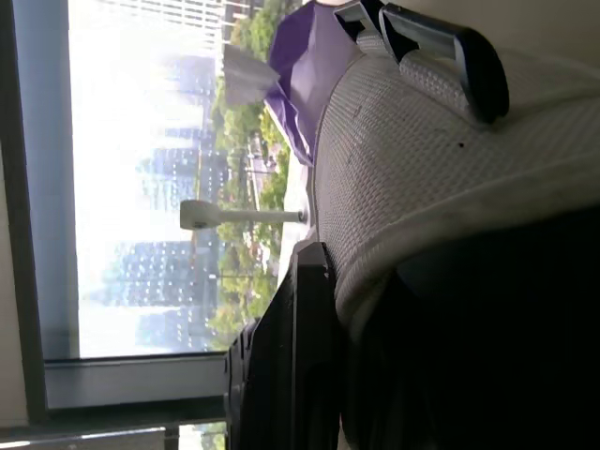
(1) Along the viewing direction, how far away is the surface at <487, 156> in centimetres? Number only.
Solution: 5.8
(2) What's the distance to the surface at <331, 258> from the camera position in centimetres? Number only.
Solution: 7.6
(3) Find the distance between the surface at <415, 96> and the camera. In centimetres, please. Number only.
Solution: 7.5
